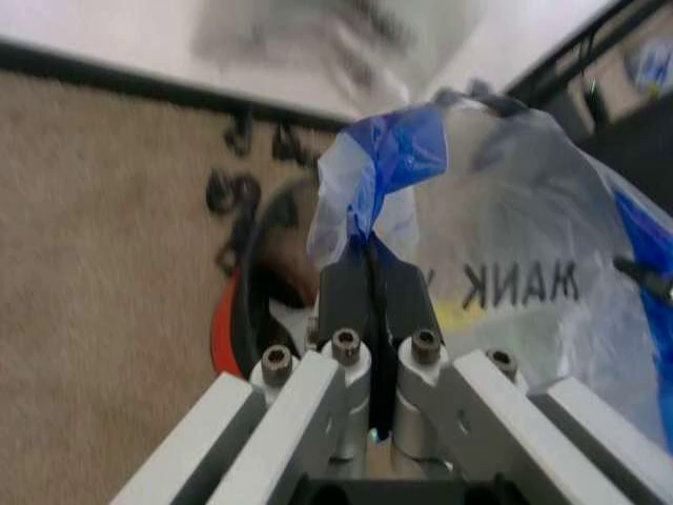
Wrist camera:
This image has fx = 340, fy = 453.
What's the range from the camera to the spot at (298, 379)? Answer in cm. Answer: 7.6
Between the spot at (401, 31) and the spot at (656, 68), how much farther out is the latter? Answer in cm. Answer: 149.4
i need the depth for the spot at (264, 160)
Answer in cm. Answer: 68.6
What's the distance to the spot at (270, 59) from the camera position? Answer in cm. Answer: 46.4
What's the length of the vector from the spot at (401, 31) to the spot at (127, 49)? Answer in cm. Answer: 40.0
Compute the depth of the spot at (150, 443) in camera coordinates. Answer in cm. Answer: 49.5
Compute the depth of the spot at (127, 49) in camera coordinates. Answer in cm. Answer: 49.9
